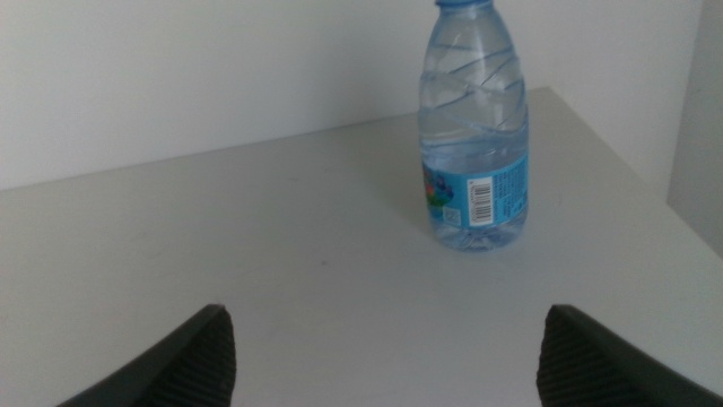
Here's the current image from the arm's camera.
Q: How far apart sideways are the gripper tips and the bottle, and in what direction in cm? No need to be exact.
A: Right by 5 centimetres.
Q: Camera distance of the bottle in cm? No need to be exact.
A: 28 centimetres.
